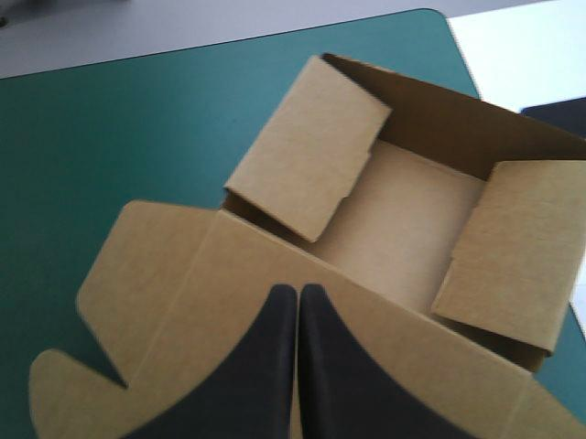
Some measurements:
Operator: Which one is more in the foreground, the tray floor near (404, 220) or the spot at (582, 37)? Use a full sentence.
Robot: Comparing the tray floor near (404, 220) with the spot at (582, 37), the nearer to the camera is the tray floor near (404, 220).
